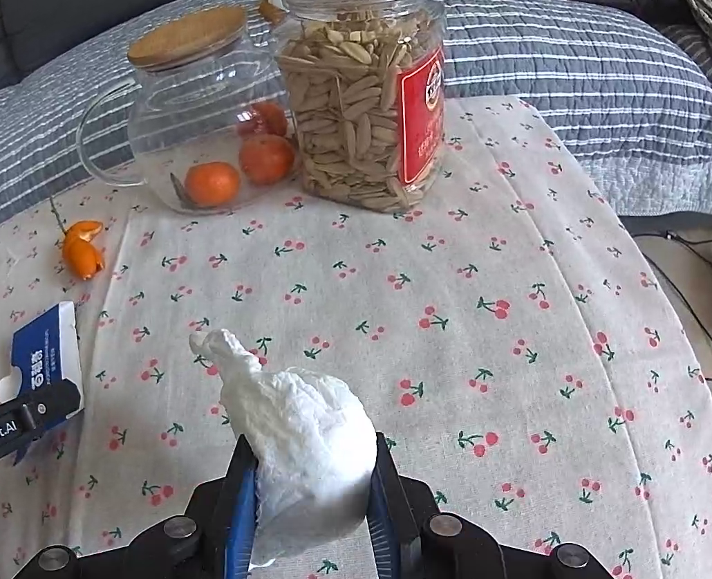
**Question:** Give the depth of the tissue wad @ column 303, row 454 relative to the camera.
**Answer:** 9.7 centimetres

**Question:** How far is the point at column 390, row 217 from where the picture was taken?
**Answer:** 27.4 centimetres

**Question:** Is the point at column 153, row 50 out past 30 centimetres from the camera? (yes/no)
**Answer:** no

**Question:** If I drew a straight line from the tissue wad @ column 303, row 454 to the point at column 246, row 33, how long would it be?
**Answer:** 25.5 centimetres

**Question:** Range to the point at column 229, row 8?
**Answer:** 24.3 centimetres

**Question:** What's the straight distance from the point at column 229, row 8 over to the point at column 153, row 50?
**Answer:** 6.6 centimetres

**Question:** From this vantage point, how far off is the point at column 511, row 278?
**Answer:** 23.5 centimetres

